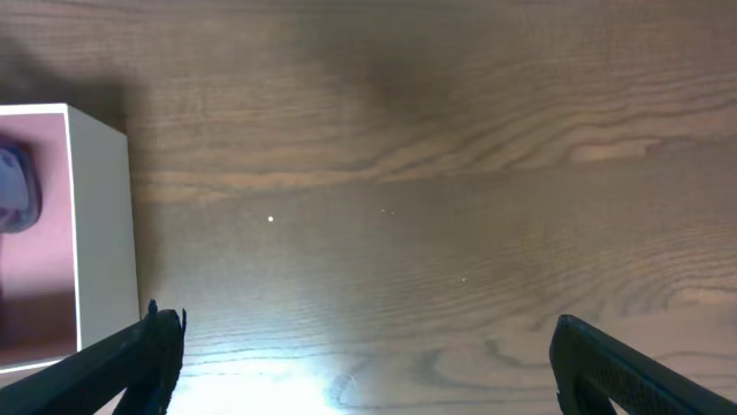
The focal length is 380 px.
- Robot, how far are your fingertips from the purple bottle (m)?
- 0.393 m
